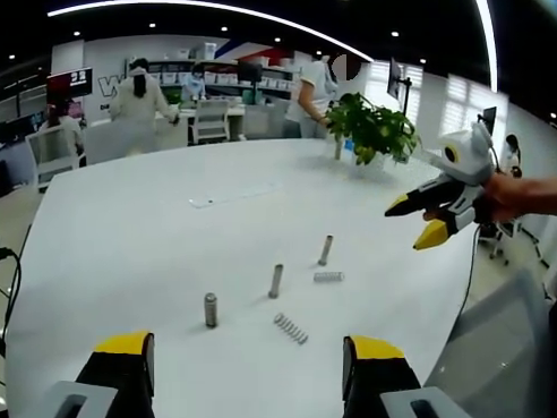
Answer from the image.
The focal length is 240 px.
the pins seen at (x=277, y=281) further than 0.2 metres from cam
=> yep
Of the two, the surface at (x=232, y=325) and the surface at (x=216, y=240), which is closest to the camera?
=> the surface at (x=232, y=325)
